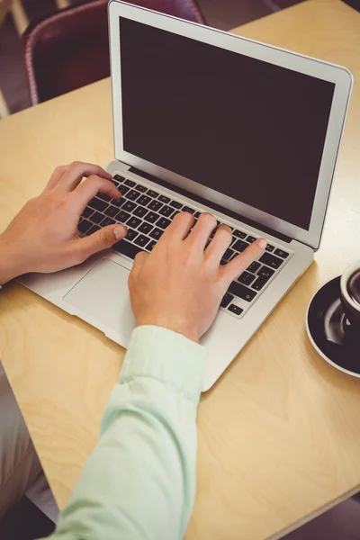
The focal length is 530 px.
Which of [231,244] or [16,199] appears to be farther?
[16,199]

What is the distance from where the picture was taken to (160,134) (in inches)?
32.7

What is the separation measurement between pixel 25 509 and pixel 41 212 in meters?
0.67

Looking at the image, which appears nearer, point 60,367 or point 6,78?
point 60,367

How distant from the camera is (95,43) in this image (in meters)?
1.18

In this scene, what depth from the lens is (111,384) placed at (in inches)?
26.4

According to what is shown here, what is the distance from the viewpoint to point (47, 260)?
76 cm

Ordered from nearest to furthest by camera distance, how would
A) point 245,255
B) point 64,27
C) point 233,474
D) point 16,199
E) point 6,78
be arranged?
point 233,474
point 245,255
point 16,199
point 64,27
point 6,78

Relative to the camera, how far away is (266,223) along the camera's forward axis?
780mm

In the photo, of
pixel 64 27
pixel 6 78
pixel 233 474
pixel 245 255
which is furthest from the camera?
pixel 6 78

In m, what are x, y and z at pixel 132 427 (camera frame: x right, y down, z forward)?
(-0.05, 0.17, 0.56)

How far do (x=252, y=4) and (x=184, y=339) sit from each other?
2.47 m

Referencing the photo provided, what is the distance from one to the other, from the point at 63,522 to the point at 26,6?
9.25 ft

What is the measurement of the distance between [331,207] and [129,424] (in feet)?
1.61

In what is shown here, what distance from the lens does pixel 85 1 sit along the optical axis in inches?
44.9

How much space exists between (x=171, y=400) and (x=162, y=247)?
226 millimetres

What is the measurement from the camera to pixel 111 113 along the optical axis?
106 cm

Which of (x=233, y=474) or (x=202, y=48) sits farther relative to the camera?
(x=202, y=48)

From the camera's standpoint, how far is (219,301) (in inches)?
26.9

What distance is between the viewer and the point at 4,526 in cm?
107

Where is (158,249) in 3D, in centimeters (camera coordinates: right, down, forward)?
(-3, -3, 73)

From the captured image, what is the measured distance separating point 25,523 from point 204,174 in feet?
2.67

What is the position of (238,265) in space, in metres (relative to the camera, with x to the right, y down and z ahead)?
(0.08, -0.01, 0.70)
